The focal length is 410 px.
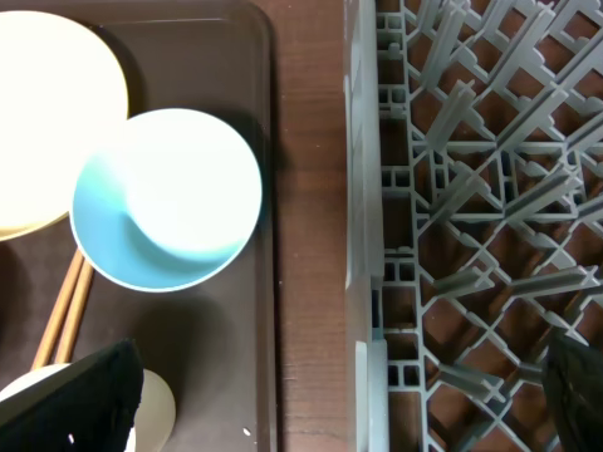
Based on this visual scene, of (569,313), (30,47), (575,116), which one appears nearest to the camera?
(569,313)

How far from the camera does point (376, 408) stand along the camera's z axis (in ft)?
0.56

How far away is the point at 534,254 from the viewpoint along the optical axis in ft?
0.90

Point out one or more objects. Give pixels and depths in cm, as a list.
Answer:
- yellow plate [18,119]: 32.9 cm
- grey rack [539,188]: 22.8 cm

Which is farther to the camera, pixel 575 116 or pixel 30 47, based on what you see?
pixel 30 47

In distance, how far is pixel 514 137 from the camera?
0.27 meters

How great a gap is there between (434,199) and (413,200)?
0.01 metres

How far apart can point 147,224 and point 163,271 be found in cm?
4.1

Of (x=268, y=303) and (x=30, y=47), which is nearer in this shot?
(x=268, y=303)

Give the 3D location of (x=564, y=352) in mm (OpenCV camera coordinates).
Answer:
(57, 27, 83)

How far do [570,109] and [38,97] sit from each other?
0.41m

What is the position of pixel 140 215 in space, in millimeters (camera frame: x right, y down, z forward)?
(-113, -8, 298)

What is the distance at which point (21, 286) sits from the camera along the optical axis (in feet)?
0.98

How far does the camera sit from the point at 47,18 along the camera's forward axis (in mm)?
325

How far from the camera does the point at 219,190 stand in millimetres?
302

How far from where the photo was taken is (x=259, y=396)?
0.885 feet

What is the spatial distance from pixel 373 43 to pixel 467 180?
0.09m

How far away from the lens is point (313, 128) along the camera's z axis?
1.039 feet
